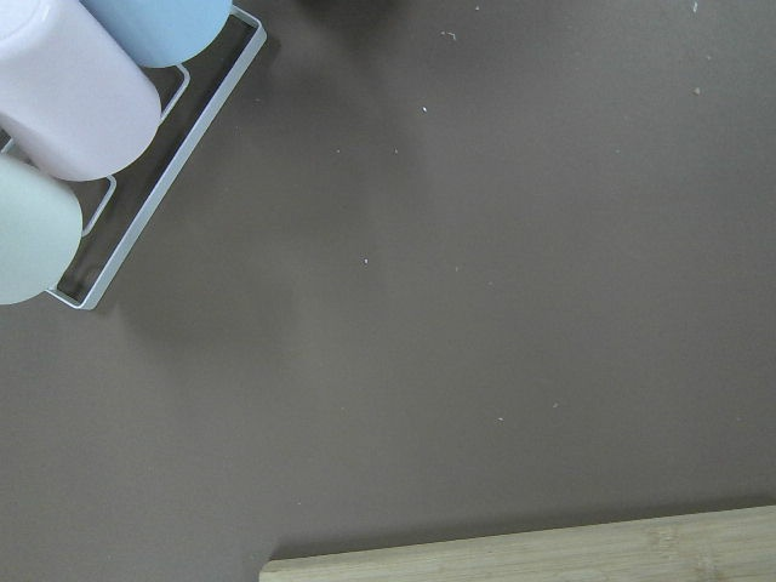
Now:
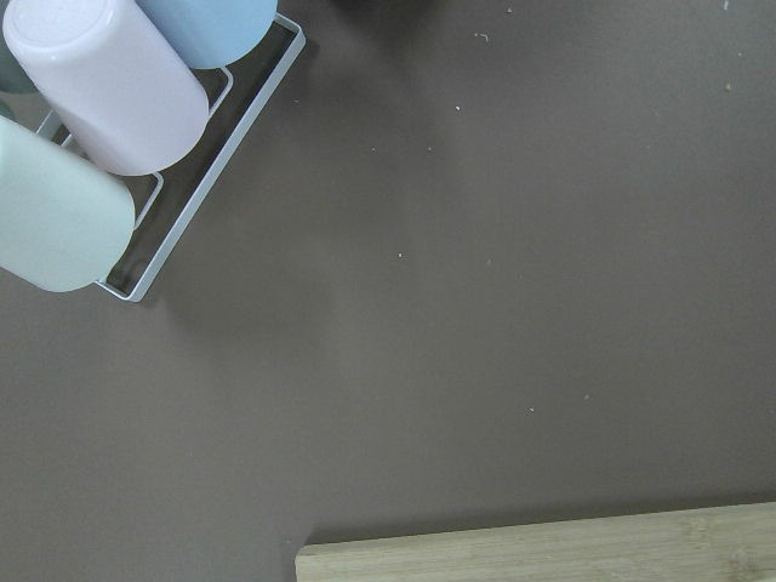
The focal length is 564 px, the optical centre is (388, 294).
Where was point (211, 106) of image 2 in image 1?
[165, 105]
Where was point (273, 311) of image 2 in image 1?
[234, 319]
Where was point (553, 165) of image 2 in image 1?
[522, 169]
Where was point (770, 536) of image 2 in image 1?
[736, 543]
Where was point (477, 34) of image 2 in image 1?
[444, 32]
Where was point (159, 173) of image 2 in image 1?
[112, 176]
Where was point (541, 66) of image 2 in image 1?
[510, 66]
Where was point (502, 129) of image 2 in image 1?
[470, 131]
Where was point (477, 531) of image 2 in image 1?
[445, 544]
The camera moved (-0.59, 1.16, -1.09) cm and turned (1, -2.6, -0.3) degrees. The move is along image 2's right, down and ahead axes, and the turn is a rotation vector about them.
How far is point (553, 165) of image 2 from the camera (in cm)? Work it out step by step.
In image 1: (522, 169)
Lens distortion: small
Corrected for the turn = (522, 169) rotated by (-1, 2.6, 0.3) degrees = (549, 179)
Disparity in y = 179 - 165 = 14 px
Pixels from centre = 179 - 294 = -115 px
Depth = (focal length × move down - pixels from centre × move ahead) / disparity = (564 × 1.16 - (-115) × (-1.09)) / 14 = (654.24 - 125.35) / 14 = 528.89 / 14 = 37.8 cm
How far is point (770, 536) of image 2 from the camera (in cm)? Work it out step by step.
In image 1: (736, 543)
Lens distortion: small
Corrected for the turn = (736, 543) rotated by (-1, 2.6, 0.3) degrees = (774, 565)
Disparity in y = 565 - 536 = 29 px
Pixels from centre = 565 - 294 = 271 px
Depth = (focal length × move down - pixels from centre × move ahead) / disparity = (564 × 1.16 - 271 × (-1.09)) / 29 = (654.24 - (-295.39)) / 29 = 949.63 / 29 = 32.7 cm
